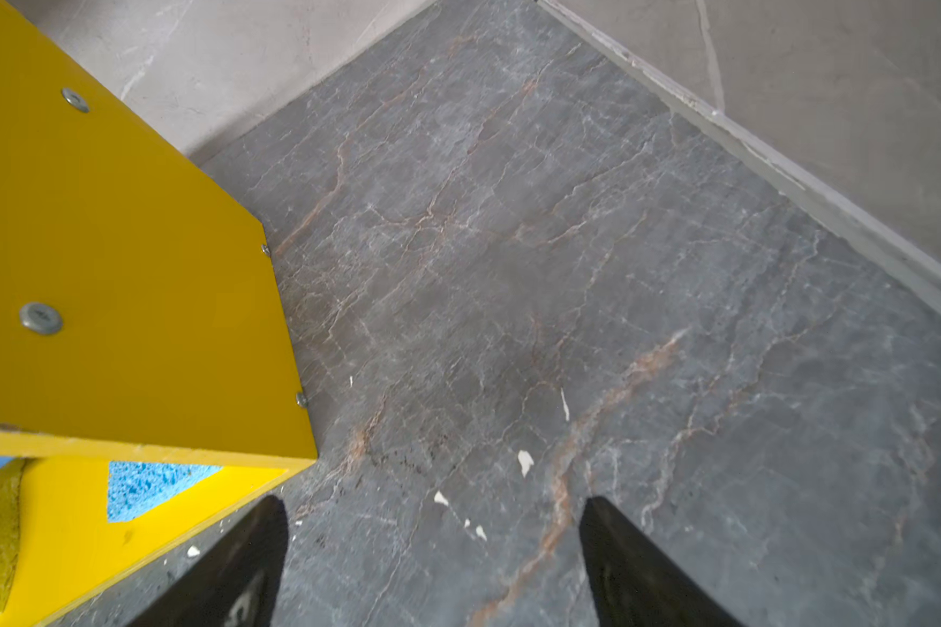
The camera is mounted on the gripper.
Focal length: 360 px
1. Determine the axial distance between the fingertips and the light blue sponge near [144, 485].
3.4 in or so.
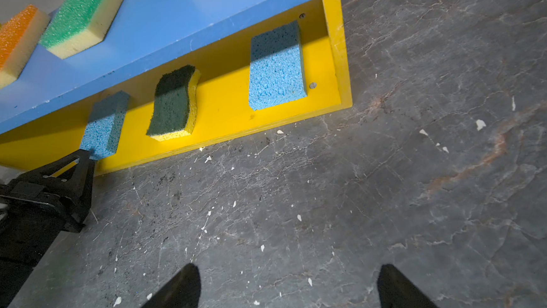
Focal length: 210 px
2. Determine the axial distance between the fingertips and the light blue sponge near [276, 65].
9.7 in or so.
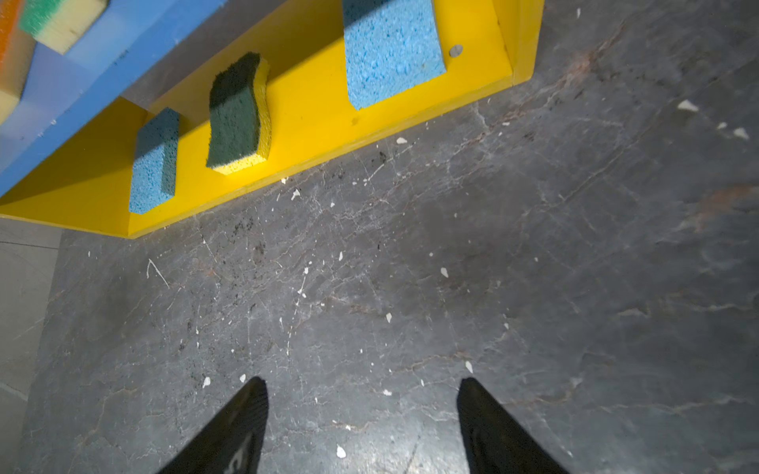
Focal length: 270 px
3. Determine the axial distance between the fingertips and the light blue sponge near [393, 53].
7.1 in or so.
